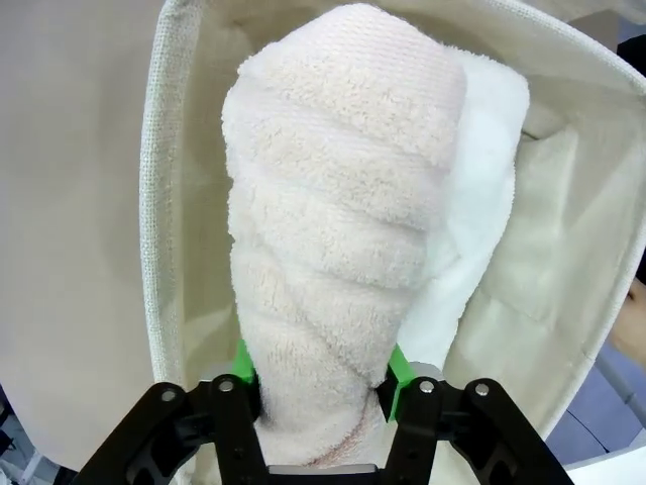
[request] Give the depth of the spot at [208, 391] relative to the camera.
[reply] 10.1 centimeters.
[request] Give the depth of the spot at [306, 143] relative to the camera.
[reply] 9.1 centimeters.
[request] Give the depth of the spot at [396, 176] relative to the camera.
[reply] 9.1 centimeters.
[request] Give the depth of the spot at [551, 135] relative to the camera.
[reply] 20.2 centimeters.
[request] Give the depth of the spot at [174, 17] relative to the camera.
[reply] 9.3 centimeters.
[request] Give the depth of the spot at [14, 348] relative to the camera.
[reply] 29.2 centimeters.
